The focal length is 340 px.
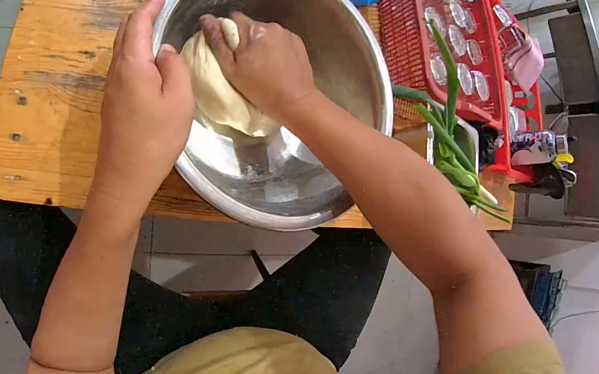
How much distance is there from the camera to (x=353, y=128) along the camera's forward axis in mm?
315

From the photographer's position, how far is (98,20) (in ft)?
0.94

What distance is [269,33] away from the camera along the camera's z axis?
1.023ft

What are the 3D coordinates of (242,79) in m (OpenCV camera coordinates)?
(-0.055, -0.106, 0.323)

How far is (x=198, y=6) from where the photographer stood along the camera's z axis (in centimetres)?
31.1

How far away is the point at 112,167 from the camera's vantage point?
7.49 inches

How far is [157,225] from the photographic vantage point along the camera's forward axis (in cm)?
87.6

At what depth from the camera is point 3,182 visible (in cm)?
23.3

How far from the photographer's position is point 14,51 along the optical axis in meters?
0.23

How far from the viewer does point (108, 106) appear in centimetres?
19.4

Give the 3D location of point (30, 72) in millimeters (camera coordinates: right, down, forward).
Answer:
(-263, -116, 247)
